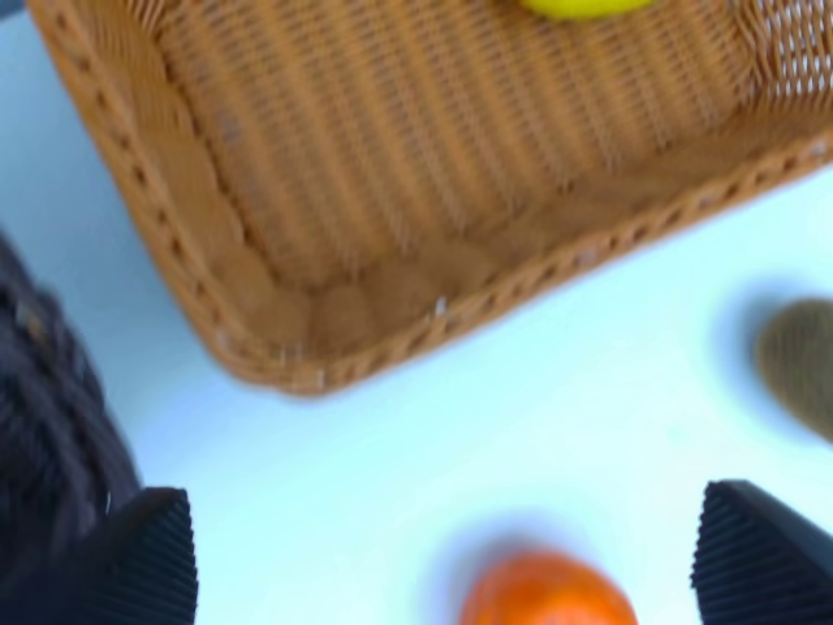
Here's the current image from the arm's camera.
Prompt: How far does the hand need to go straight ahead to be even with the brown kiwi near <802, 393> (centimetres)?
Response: About 18.8 centimetres.

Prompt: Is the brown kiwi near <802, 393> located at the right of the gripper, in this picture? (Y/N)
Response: Y.

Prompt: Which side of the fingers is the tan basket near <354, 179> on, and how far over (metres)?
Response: Left: 0.030 metres.

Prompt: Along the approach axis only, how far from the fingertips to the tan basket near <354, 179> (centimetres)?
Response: About 20.7 centimetres.

